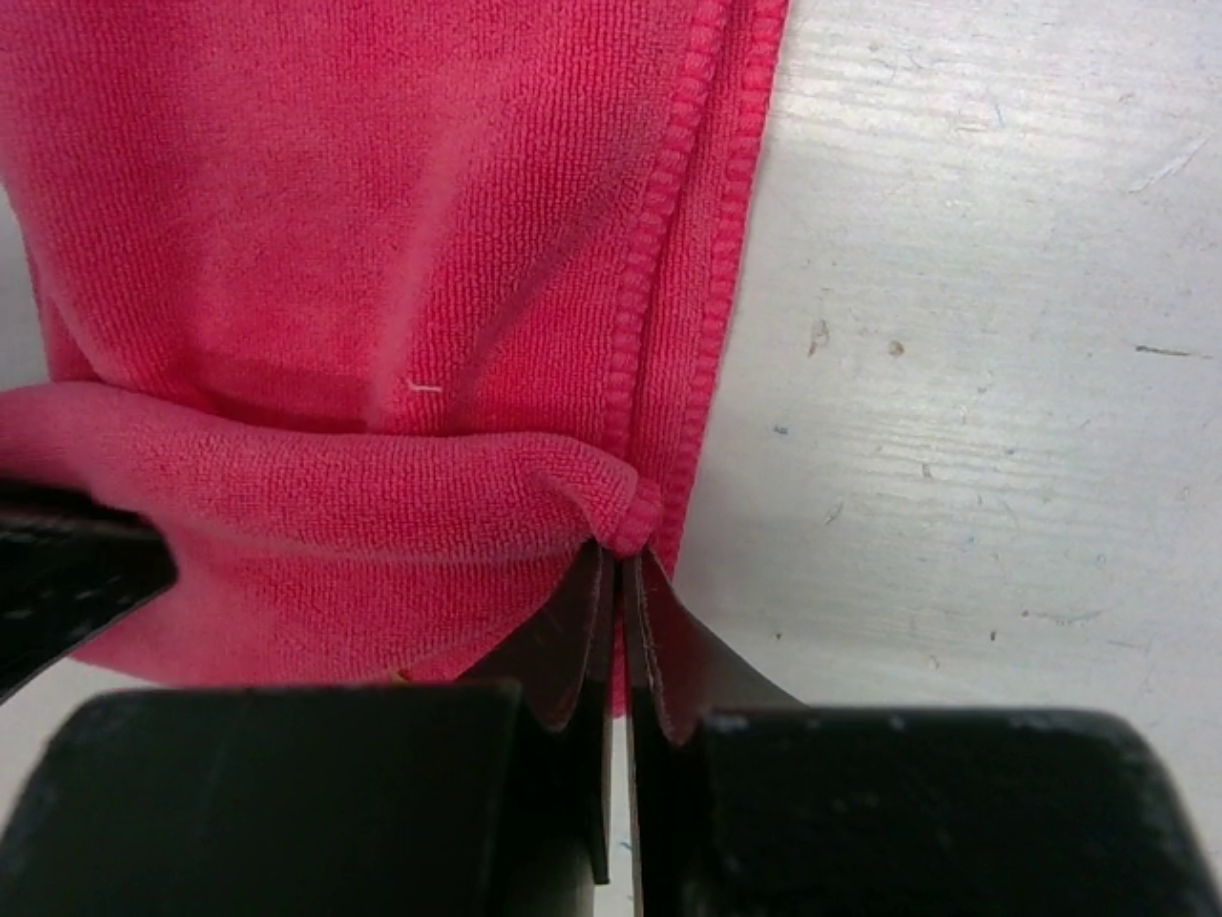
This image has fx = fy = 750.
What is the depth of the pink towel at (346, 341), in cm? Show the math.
Physical size ≈ 13.8 cm
Edge pixels: (46, 341), (720, 341)
Apparent size = 720 − 46 = 674 px
Distance = focal length × physical size ÷ apparent size = 750 × 13.8 ÷ 674 = 15.4 cm
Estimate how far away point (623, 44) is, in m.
0.121
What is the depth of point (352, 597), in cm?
15.7
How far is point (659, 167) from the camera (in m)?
0.130
